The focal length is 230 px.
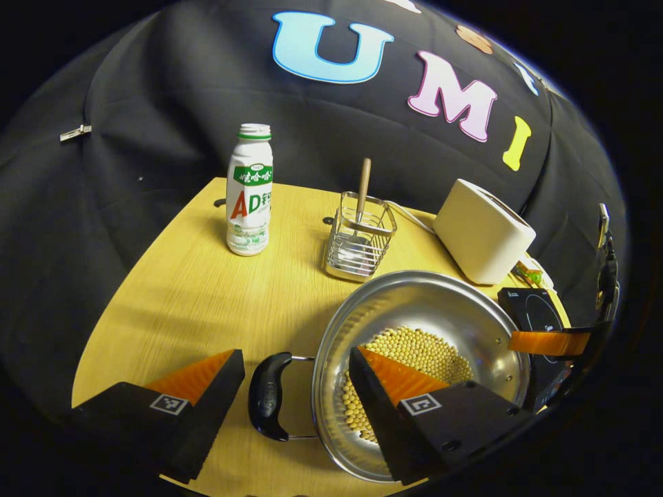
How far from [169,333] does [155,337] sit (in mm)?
18

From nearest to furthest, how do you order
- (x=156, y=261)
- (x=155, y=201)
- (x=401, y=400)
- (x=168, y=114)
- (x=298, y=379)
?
(x=401, y=400) → (x=298, y=379) → (x=156, y=261) → (x=168, y=114) → (x=155, y=201)

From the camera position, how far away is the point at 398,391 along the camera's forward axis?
87 millimetres

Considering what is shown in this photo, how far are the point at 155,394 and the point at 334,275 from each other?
273 millimetres

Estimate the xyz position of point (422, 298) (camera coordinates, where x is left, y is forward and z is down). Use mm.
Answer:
(-116, 255, 69)

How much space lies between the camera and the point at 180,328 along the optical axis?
17.7 centimetres

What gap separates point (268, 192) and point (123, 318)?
0.251 meters

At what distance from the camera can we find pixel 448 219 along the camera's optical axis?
1.583ft

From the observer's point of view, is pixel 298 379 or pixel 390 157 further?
pixel 390 157

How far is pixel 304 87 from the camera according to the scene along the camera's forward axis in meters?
0.426

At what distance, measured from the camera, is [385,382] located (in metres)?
0.099

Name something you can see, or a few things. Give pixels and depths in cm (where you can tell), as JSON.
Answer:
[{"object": "induction cooktop", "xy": [527, 309]}, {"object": "pot", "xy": [421, 304], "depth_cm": 25.9}]

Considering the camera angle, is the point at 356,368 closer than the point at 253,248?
Yes

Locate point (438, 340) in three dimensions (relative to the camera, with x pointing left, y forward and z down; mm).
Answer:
(-152, 252, 138)

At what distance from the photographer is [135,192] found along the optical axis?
432 millimetres

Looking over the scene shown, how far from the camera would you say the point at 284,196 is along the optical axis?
0.495 m

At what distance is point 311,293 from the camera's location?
11.01 inches

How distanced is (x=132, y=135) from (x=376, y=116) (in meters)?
0.680
